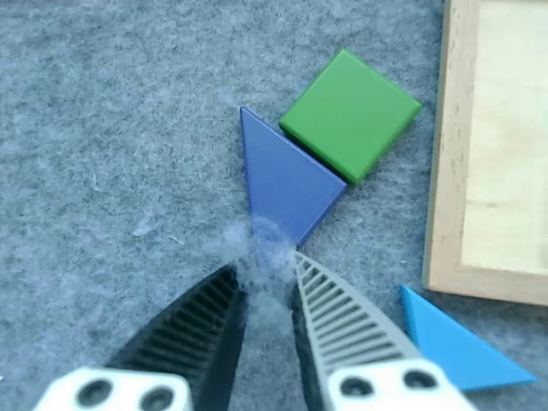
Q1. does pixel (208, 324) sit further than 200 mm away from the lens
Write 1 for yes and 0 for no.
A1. 0

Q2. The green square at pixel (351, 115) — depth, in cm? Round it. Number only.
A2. 13

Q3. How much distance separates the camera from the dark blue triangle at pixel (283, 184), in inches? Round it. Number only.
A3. 5

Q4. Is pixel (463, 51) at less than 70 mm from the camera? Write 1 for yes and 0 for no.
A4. 0

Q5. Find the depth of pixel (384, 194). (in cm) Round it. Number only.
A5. 13

